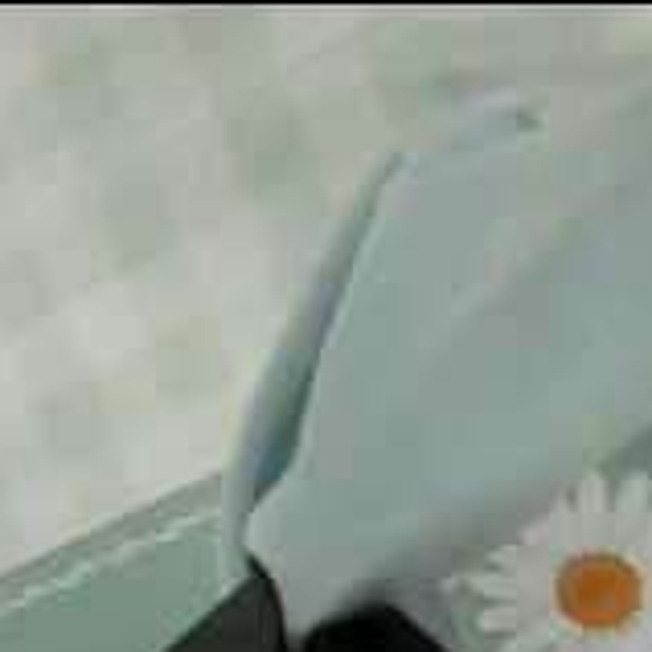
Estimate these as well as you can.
viewer distance to the spot at pixel x=243, y=608: 16.0 cm
the spot at pixel x=108, y=207 depth (from camera): 52.8 cm
the spot at pixel x=141, y=129 distance from lens: 51.9 cm
estimated 3D distance, the spot at pixel x=96, y=243 to the spot at pixel x=243, y=608: 40.1 cm
depth to the spot at pixel x=305, y=84: 49.6 cm
lens-to-spot at pixel x=112, y=379 distance: 53.5 cm
the spot at pixel x=96, y=243 camera depth: 53.2 cm
